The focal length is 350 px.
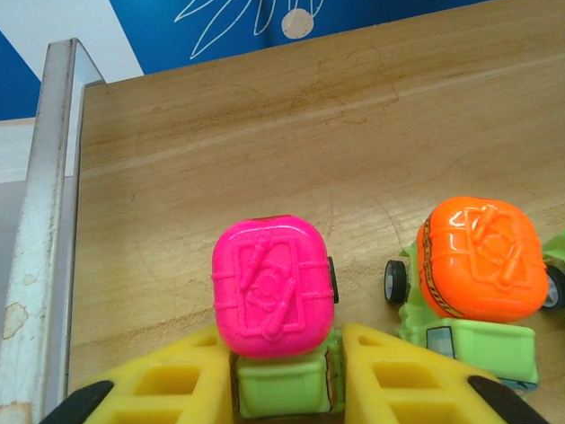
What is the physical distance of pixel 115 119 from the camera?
6.23 inches

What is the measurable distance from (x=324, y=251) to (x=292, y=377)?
0.090 ft

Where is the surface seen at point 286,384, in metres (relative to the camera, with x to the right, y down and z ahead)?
(0.001, 0.036, 0.074)

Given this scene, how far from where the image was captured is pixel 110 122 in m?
0.158

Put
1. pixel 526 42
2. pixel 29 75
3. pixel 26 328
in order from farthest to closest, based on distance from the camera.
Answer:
pixel 29 75 > pixel 526 42 > pixel 26 328

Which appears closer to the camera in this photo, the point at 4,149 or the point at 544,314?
the point at 544,314

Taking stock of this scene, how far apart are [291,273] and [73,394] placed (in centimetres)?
4.4

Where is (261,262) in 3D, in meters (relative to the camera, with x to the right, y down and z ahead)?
(-0.004, 0.010, 0.072)

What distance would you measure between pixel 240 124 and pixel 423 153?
7.6cm

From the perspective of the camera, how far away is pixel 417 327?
8.9cm

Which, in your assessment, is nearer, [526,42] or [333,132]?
[333,132]

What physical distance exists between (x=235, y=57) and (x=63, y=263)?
0.398ft

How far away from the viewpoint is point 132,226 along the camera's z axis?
0.128m

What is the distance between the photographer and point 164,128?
0.502ft

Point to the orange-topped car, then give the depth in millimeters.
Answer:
(480, 265), 76 millimeters

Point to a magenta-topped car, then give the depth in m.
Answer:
(273, 285), 0.070 m

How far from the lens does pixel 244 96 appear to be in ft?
0.526

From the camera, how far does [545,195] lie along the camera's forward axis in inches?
4.89

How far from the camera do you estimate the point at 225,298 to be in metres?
0.072
